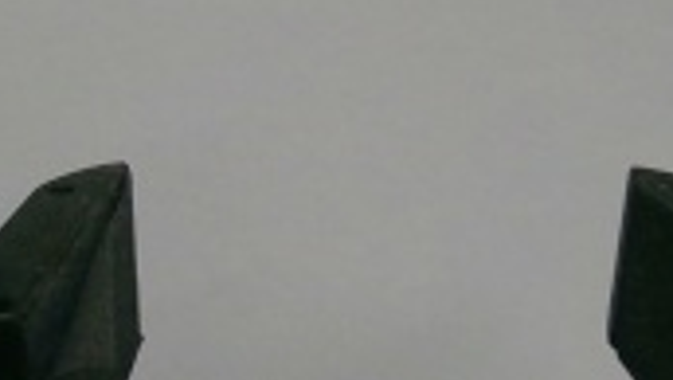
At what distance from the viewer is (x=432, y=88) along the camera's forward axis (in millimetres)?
264

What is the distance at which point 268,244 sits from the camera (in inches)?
8.23

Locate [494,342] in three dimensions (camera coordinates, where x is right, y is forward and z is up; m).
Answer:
(0.037, 0.203, -0.036)

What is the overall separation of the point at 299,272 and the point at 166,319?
0.114ft

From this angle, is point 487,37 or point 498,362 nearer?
point 498,362

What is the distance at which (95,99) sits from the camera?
0.230m

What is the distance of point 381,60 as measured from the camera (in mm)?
269

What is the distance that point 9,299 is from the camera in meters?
0.070

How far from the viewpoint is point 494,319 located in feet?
0.683

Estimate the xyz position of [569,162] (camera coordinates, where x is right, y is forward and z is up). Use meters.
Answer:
(0.068, 0.253, 0.008)

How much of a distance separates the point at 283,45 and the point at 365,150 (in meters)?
0.049

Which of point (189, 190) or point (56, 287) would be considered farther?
point (189, 190)

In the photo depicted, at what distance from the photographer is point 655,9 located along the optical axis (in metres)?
0.323

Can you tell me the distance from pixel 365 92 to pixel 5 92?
0.338 feet

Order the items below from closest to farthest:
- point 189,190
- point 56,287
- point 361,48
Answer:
1. point 56,287
2. point 189,190
3. point 361,48

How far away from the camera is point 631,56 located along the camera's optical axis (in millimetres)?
298

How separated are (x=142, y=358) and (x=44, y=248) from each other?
0.108 m

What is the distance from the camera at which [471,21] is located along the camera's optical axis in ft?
0.962

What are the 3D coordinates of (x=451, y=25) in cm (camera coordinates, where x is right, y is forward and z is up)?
(3.8, 28.8, 5.5)

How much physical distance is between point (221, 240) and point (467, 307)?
0.062 metres

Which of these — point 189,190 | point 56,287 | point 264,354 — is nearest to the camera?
point 56,287

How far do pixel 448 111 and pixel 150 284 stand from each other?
0.109 m

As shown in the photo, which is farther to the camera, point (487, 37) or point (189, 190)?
point (487, 37)
